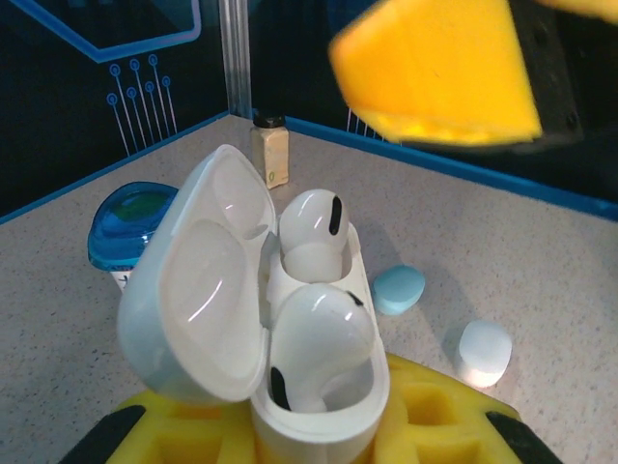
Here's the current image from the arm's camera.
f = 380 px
Depth of the open white charging case @ <334, 396> from the viewer (centimeters)? No need to be exact.
6
Guess how far the surface at <229, 151> is from the lens. Measure in centimeters. No need to be exact.
8
Do you think the teal pebble case @ <398, 289> or the surface at <415, 382> is closer to the camera?
surface at <415, 382>
From this vantage point, how far off is the surface at <553, 427> (centimeters)? No need to be exact.
29
Find the distance between the teal pebble case @ <398, 289> and the surface at <479, 121>. Measure in centimeters. No need to be exact.
29
Range to the surface at <575, 329> (centimeters)? No need to be exact.
37
Please determine how far apart the surface at <294, 107> and the open white charging case @ <334, 396> are. Measure in centimeters. No need to be exact.
77
Of the surface at <479, 121> and the surface at <294, 107>, which is a longer way from the camera?
surface at <294, 107>
